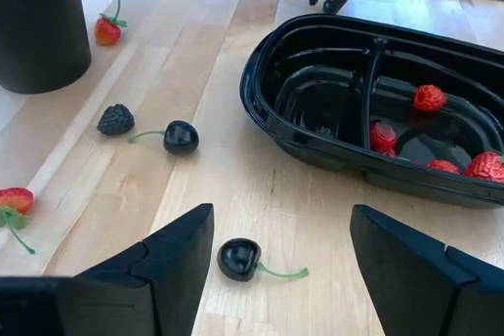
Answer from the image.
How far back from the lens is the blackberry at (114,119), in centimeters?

Approximately 23.8cm.

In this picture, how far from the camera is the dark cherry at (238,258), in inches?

That's 7.1in.

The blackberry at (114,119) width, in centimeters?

roughly 2.6cm

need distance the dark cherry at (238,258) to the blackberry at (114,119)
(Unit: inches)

Best guess: 5.6in.

